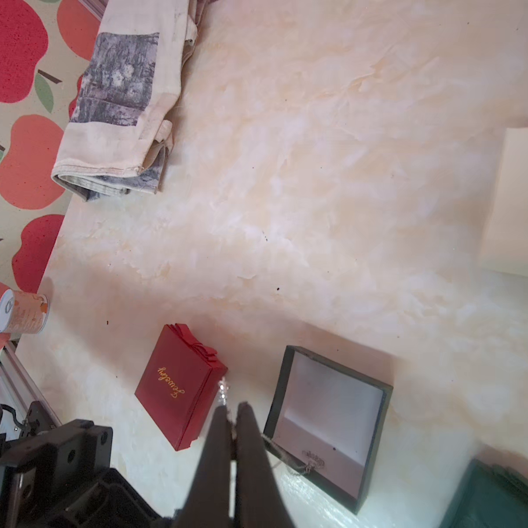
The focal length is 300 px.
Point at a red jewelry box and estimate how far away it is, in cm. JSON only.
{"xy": [177, 383], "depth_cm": 30.8}
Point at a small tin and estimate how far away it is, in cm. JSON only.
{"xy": [23, 310], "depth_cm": 54.4}
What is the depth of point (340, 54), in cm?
33.3
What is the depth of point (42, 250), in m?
0.67
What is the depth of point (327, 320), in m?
0.27
